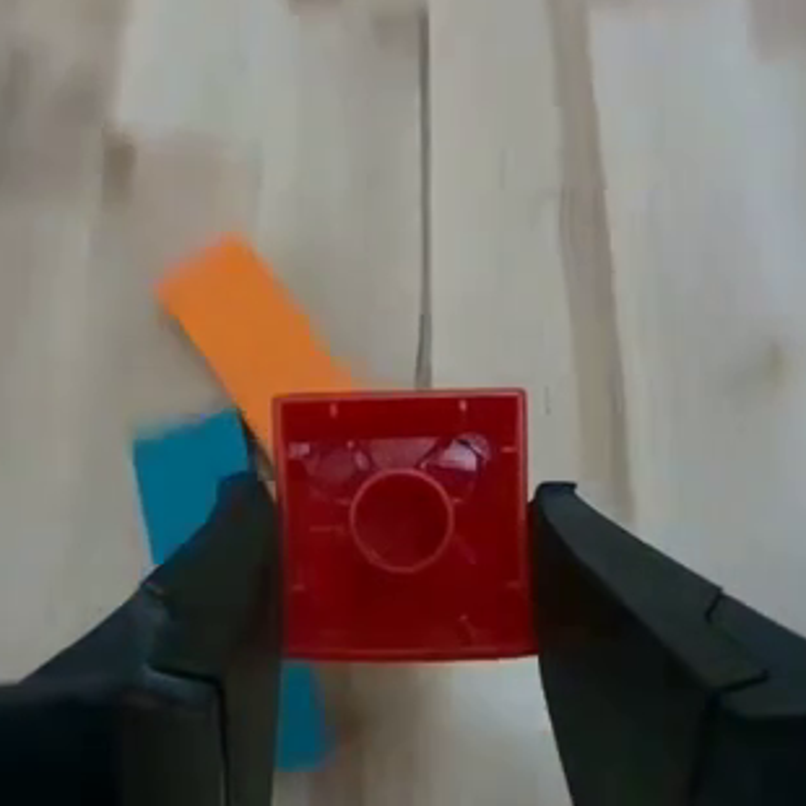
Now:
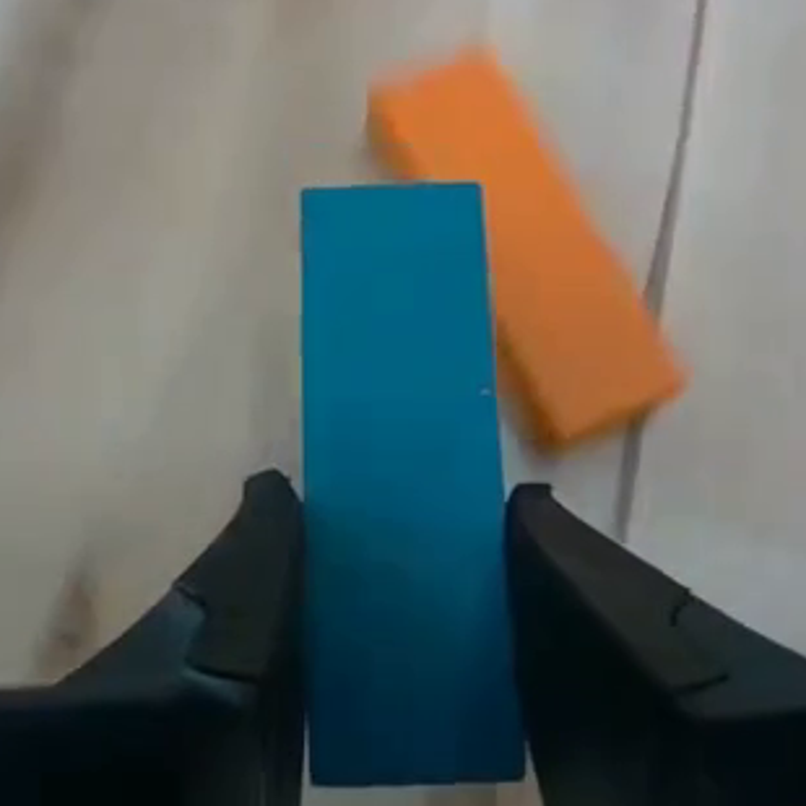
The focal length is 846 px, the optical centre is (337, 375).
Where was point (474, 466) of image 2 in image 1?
moved
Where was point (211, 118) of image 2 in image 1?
[59, 324]
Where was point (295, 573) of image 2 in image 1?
on the gripper
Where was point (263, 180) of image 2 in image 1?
[105, 365]
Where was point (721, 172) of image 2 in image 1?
[455, 284]
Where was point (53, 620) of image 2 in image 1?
hidden
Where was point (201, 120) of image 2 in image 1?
[51, 328]
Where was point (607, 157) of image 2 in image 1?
[366, 290]
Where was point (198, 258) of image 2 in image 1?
[64, 437]
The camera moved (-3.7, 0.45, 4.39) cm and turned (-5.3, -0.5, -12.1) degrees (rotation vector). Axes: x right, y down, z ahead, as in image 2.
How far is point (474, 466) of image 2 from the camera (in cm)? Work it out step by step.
In image 1: it moved, so can't triangulate
Depth by eye ≈ 9.9 cm
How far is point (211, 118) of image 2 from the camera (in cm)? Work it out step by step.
In image 1: (59, 324)
Lens distortion: small
Corrected for the turn = (59, 324) rotated by (5.3, 0.5, 12.1) degrees = (89, 188)
Parallax in x = 89 - 211 = -122 px
Pixels from centre = 89 - 337 = -248 px
Depth = (focal length * move right - pixels from centre * move ahead) / parallax = (846 * (-3.7) - (-248) * 4.39) / (-122) = (-3130.2 - (-1088.72)) / (-122) = -2041.48 / (-122) = 16.7 cm
